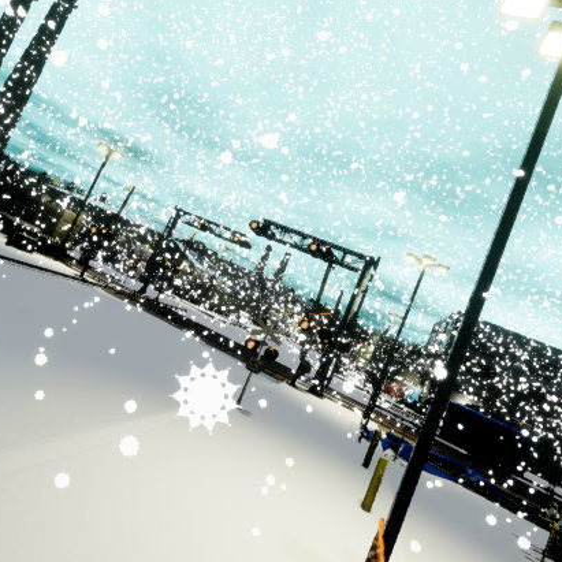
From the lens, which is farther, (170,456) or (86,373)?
(86,373)

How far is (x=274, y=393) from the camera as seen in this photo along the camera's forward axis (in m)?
20.4

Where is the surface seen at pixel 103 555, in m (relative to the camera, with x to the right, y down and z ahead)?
(-1.87, 2.81, 4.60)

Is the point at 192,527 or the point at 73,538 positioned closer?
the point at 73,538

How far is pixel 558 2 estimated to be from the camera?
25.0 ft

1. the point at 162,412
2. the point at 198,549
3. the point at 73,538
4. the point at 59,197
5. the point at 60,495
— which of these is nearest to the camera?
the point at 73,538

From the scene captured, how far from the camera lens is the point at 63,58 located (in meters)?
4.67

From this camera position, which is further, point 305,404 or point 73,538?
point 305,404

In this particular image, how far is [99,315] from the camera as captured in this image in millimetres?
19889

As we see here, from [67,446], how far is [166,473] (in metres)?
1.66

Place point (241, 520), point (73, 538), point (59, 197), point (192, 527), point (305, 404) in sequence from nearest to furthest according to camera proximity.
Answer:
point (73, 538) → point (192, 527) → point (241, 520) → point (305, 404) → point (59, 197)

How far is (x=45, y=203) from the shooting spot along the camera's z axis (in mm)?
33903

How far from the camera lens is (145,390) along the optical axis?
472 inches

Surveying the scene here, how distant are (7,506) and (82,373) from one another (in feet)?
21.4

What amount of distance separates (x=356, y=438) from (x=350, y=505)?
9.01 metres

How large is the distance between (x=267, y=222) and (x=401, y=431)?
50.6 feet

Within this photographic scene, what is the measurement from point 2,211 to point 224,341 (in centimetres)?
2229

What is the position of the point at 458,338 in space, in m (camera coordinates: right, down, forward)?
(2.54, 0.79, 7.01)

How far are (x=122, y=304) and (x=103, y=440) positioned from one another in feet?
73.7

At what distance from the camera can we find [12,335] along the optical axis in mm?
10773

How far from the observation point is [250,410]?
14.6 metres

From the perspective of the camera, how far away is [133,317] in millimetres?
24370

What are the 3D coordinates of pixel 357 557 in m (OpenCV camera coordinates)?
(1.15, 4.46, 7.93)
